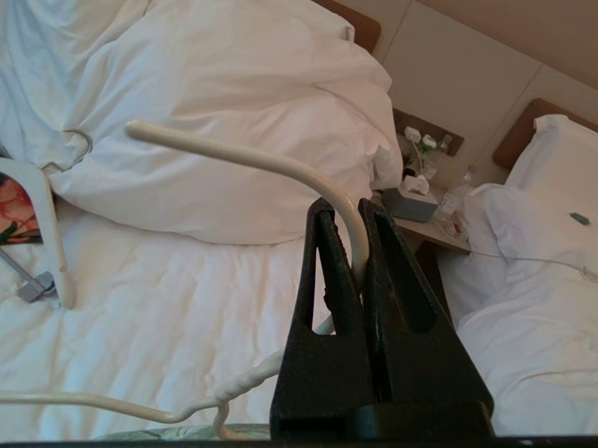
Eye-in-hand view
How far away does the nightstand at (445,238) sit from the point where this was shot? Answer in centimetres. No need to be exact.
140

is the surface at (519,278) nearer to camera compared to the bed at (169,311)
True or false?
false

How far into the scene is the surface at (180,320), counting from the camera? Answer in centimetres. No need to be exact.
68

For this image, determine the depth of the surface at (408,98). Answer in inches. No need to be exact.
61

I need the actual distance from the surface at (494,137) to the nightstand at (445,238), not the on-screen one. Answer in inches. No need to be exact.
21

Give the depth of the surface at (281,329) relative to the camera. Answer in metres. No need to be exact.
0.74

